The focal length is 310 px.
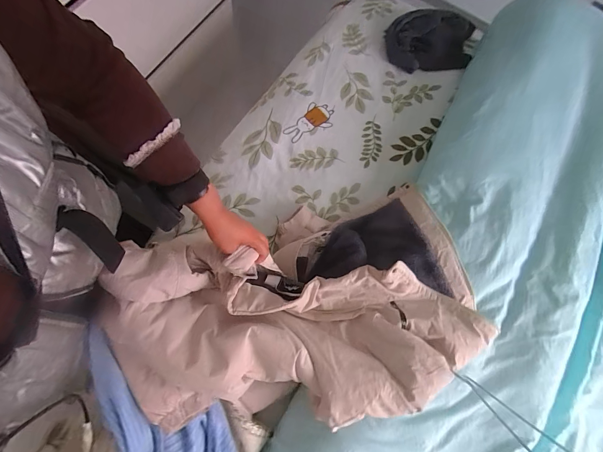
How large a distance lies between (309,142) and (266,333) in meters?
0.52

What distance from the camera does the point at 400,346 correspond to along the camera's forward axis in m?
0.51

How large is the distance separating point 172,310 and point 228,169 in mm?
424

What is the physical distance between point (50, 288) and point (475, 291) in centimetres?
67.8

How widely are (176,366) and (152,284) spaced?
0.12 meters

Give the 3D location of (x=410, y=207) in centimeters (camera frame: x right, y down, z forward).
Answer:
(25.4, -4.3, 72.2)

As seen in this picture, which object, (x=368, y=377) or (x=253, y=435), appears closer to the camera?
(x=368, y=377)

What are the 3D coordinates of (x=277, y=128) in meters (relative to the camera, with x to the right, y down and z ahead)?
(-0.063, -0.257, 0.815)

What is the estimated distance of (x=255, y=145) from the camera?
81.6 centimetres

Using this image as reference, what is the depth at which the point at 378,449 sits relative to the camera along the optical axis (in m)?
0.54

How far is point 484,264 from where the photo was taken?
0.63m

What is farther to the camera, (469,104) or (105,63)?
(469,104)

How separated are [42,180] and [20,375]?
21.9 centimetres

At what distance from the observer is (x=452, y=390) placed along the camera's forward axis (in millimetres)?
581

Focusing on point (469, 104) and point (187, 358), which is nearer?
point (187, 358)

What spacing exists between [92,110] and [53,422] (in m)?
0.63

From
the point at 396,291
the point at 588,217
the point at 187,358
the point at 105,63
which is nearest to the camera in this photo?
the point at 105,63

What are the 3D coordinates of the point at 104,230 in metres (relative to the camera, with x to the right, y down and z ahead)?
(-0.204, 0.005, 0.322)

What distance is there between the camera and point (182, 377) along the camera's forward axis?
0.44 meters

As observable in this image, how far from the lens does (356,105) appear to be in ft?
2.80

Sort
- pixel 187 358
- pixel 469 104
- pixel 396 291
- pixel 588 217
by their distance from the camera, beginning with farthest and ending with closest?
pixel 469 104 > pixel 588 217 > pixel 396 291 > pixel 187 358

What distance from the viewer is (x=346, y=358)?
496 millimetres

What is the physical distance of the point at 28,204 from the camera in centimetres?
19.7
